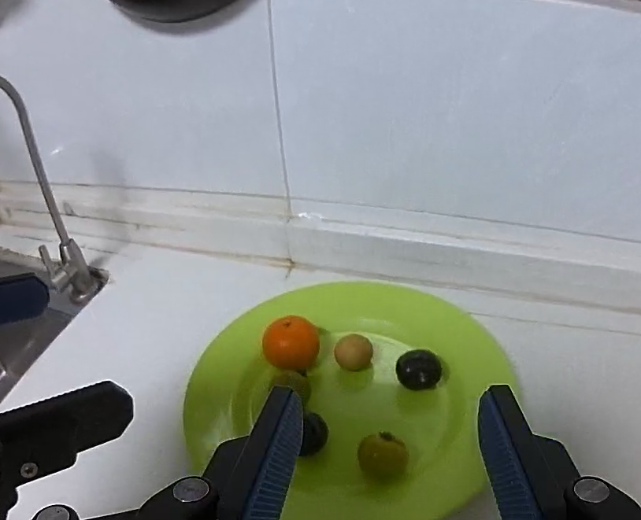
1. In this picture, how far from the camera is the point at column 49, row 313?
45.9 cm
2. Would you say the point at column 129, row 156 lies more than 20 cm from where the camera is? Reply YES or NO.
YES
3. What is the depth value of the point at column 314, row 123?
38.9 cm
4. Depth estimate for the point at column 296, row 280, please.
44.3 cm
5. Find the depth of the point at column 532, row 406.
29.9 cm
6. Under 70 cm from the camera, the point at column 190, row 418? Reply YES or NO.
YES
